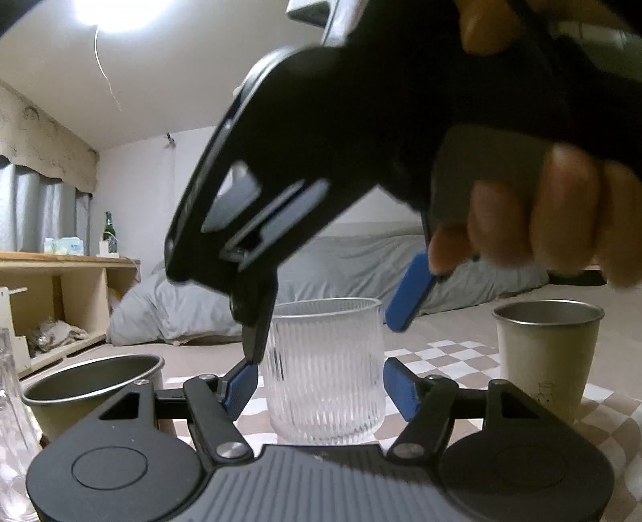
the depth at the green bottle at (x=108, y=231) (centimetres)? 116.0
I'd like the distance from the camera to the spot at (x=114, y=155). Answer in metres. 1.193
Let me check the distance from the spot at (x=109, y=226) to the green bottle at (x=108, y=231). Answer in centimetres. 2.7
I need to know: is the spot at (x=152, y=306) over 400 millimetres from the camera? Yes.
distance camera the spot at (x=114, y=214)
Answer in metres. 1.215
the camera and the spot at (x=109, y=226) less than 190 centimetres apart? Yes.
